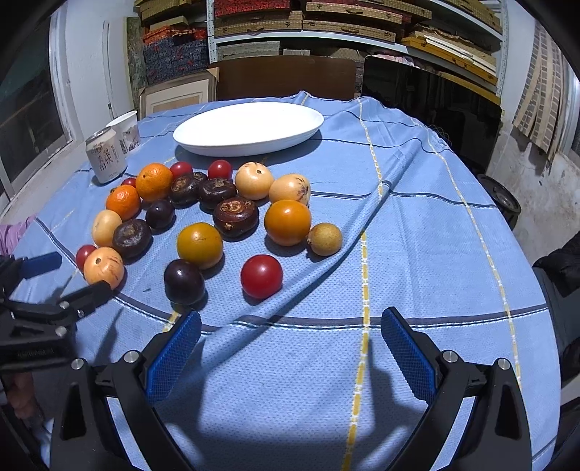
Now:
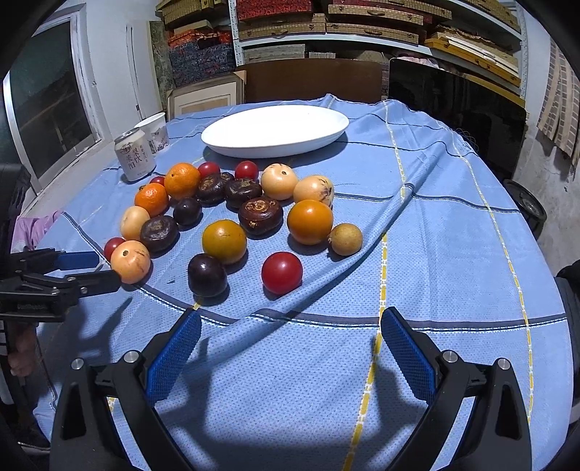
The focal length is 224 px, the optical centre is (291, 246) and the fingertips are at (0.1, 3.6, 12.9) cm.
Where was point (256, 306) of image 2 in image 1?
[237, 312]
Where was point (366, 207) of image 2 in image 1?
[343, 205]
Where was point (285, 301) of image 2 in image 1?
[267, 306]
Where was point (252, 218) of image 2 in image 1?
[228, 220]
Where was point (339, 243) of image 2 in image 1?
[319, 243]
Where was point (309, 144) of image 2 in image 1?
[284, 141]
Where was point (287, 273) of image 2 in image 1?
[267, 276]
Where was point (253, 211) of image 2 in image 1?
[228, 212]
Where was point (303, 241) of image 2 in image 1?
[281, 242]
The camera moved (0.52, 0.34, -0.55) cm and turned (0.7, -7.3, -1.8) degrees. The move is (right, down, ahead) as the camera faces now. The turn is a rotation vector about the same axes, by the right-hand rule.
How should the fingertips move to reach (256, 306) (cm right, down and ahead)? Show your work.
Same point in image 1: (237, 312)
Lens distortion: small
Corrected for the turn = (237, 312) rotated by (-0.7, 7.3, 1.8) degrees = (264, 312)
Parallax in x = 264 - 256 = 8 px, too small to triangulate
Depth by eye ≈ 15.7 cm
Right of the camera = (x - centre x) × depth / focal length = (256 - 291) × 15.7 / 224 = -2.5 cm
Down from the camera = (y - centre y) × depth / focal length = (306 - 246) × 15.7 / 224 = 4.2 cm
Offset = (right, down, depth) - fingertips = (-2.5, 4.2, 15.7) - (0.1, 3.6, 12.9) = (-2.6, 0.6, 2.8) cm
If I closed now, would that point be between the fingertips? no
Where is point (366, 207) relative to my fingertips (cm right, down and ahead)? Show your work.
Same point in image 1: (343, 205)
Lens distortion: small
Corrected for the turn = (343, 205) rotated by (-0.7, 7.3, 1.8) degrees = (375, 208)
Parallax in x = 375 - 366 = 9 px, too small to triangulate
Depth by eye ≈ 22.4 cm
Right of the camera ≈ 7.9 cm
Down from the camera ≈ -4.2 cm
Offset = (right, down, depth) - fingertips = (7.9, -4.2, 22.4) - (0.1, 3.6, 12.9) = (7.8, -7.8, 9.5) cm
If I closed now, would that point be between the fingertips? no
